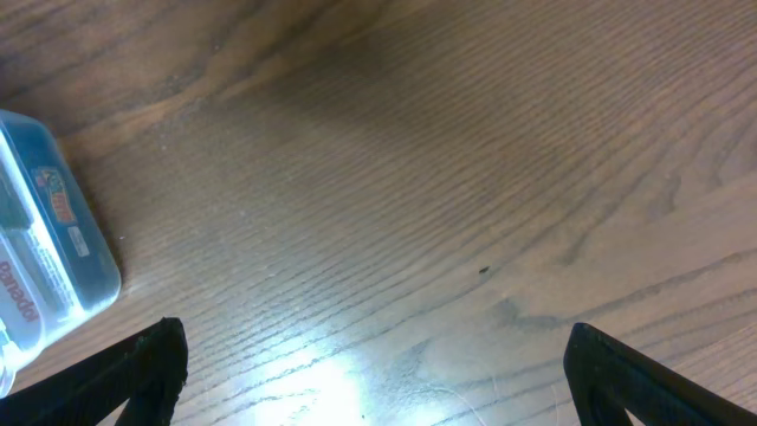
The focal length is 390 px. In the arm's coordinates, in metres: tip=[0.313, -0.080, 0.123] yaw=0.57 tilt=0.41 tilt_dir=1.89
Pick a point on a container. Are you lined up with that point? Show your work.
Container: pixel (59, 270)
Spot straight below the gripper: (351, 263)
Gap right in the picture ≈ -0.142 m
Gap up in the picture ≈ 0.003 m
Picture right, in the arm's axes = (cos(yaw), sin(yaw)) = (cos(0.57), sin(0.57)) = (0.842, 0.540)
Picture up, in the arm's axes = (-sin(yaw), cos(yaw)) = (-0.540, 0.842)
Move = gap right × picture right + gap up × picture up = -0.142 × (0.842, 0.540) + 0.003 × (-0.540, 0.842) = (-0.121, -0.074) m
Goal = tip + move = (0.313, -0.080) + (-0.121, -0.074) = (0.192, -0.154) m
Length of the move = √((-0.121)² + (-0.074)²) = 0.142 m
Lined up (within 0.02 m)? 0.142 ≥ 0.02, so no
